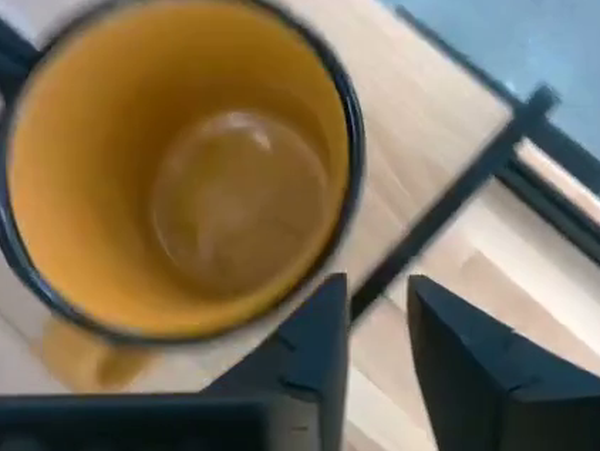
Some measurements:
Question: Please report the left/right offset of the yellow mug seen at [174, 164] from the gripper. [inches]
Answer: left by 3.5 inches

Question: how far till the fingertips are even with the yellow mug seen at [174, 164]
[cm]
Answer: 10.8 centimetres

